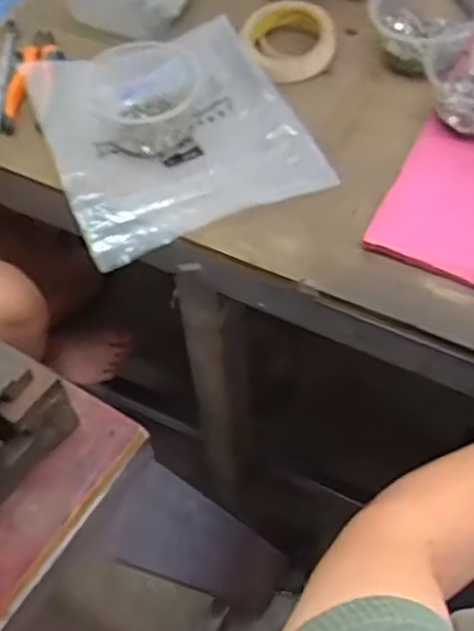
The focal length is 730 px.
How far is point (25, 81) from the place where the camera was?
751 mm

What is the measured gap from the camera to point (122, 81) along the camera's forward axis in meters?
0.76

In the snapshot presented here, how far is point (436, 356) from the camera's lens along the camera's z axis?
0.61 metres

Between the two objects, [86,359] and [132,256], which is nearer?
[132,256]

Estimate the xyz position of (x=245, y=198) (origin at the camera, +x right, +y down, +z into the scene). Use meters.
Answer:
(0.008, -0.110, 0.685)

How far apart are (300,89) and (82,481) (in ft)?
1.48

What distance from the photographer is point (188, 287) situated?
2.406 ft

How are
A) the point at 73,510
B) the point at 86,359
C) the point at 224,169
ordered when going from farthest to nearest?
the point at 86,359 → the point at 224,169 → the point at 73,510

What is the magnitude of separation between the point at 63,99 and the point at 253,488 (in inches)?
27.49

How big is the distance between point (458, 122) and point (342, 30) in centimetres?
20.3

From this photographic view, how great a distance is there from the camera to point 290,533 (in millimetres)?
1206

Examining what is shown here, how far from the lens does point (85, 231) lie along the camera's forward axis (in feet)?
2.20

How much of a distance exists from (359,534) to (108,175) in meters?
0.45

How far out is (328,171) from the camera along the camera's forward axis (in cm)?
69.4

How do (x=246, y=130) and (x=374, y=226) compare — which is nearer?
(x=374, y=226)

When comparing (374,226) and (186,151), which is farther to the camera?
(186,151)

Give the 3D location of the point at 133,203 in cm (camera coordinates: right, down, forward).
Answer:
(-9.8, -10.5, 68.8)

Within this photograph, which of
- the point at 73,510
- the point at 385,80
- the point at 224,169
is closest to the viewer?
the point at 73,510

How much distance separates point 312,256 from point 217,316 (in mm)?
153

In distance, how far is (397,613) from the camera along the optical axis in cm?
28.2

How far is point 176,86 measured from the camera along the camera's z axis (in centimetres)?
74.0

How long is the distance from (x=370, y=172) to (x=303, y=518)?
68.5 cm

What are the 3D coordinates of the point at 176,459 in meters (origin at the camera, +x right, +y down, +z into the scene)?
(-0.103, 0.247, 1.240)
